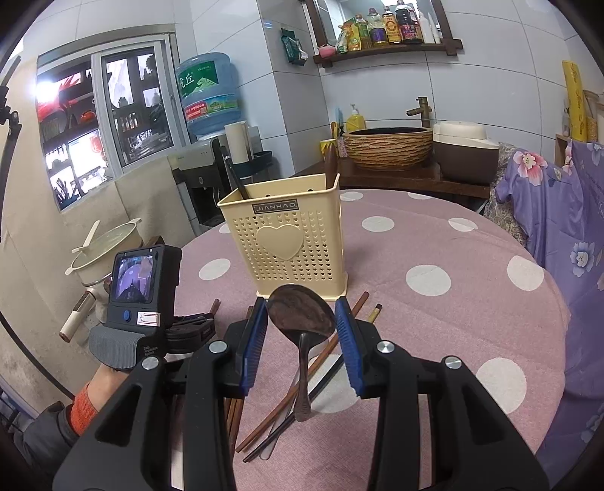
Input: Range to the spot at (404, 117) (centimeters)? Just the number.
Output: 95.4
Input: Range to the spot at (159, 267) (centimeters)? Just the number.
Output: 18.0
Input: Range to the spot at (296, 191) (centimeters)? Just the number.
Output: 30.6
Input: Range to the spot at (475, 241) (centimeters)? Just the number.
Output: 34.0
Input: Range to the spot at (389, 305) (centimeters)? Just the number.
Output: 27.8
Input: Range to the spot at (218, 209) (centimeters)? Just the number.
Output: 105.5
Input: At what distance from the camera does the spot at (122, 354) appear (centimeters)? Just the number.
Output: 12.4
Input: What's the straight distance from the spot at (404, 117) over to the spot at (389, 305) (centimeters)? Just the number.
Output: 106.5
